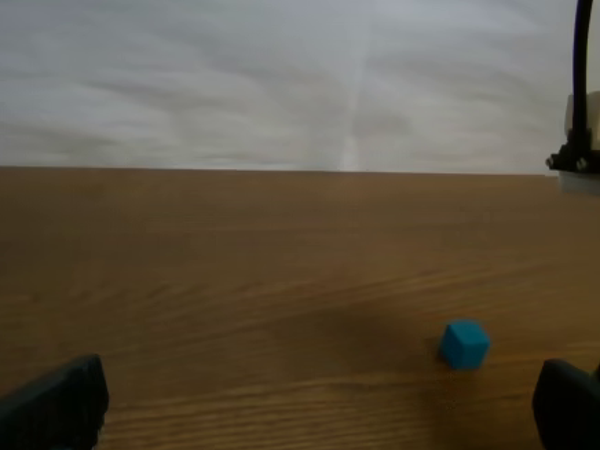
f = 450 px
Horizontally, the blue cube is offset from the gripper to the right.
